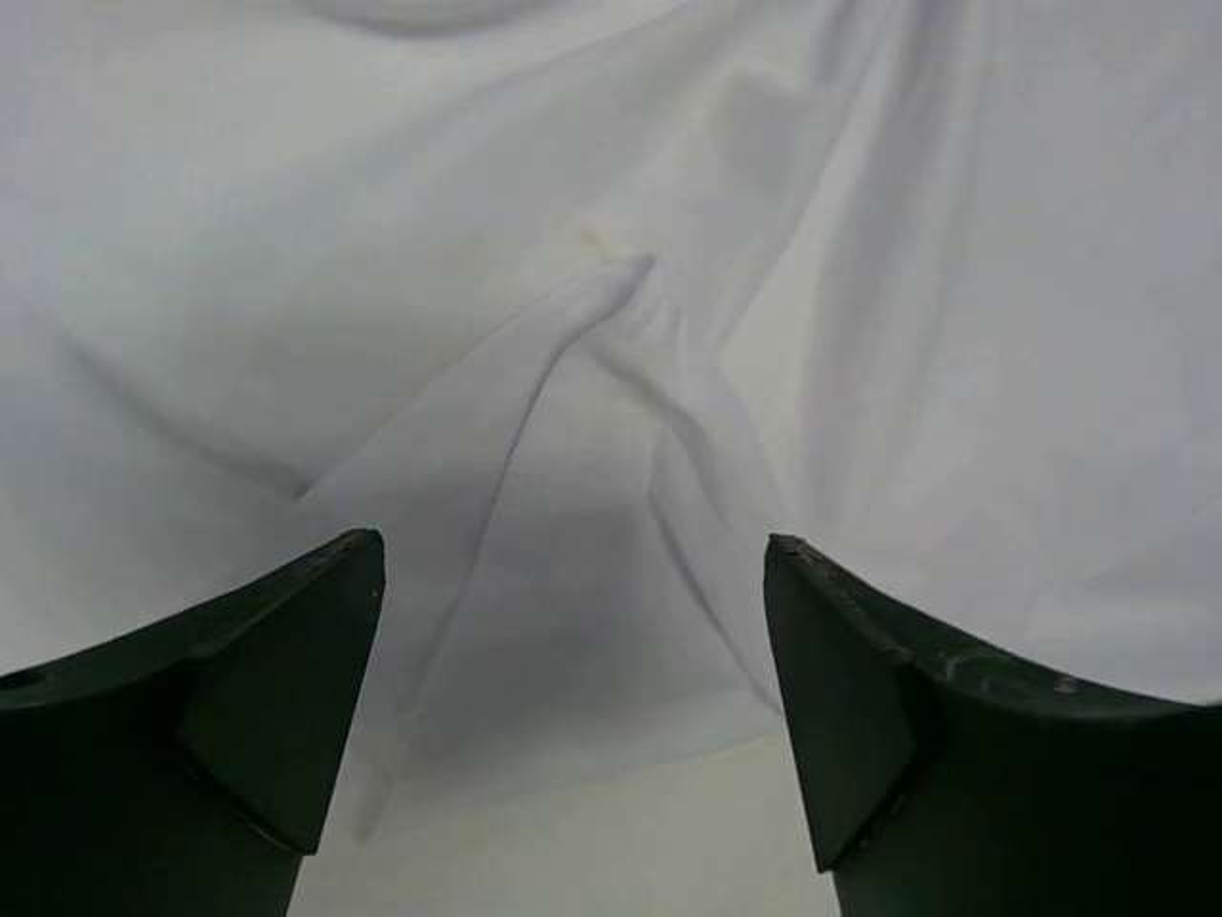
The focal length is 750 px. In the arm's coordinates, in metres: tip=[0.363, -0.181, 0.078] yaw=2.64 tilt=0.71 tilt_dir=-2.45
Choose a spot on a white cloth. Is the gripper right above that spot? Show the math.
White cloth: pixel (583, 297)
Where the gripper would land: (511, 475)
Gap right in the image ~ 0.020 m
Gap up in the image ~ 0.049 m
Image right, in the arm's axes = (cos(yaw), sin(yaw)) = (cos(2.64), sin(2.64)) = (-0.877, 0.481)
Image up, in the arm's axes = (-sin(yaw), cos(yaw)) = (-0.481, -0.877)
Move = gap right * image right + gap up * image up = 0.020 * (-0.877, 0.481) + 0.049 * (-0.481, -0.877) = (-0.041, -0.033) m
New position = tip + move = (0.363, -0.181) + (-0.041, -0.033) = (0.322, -0.214) m
Length of the move = sqrt((-0.041)**2 + (-0.033)**2) = 0.053 m
Lined up (within 0.02 m)? 0.053 >= 0.02, so no
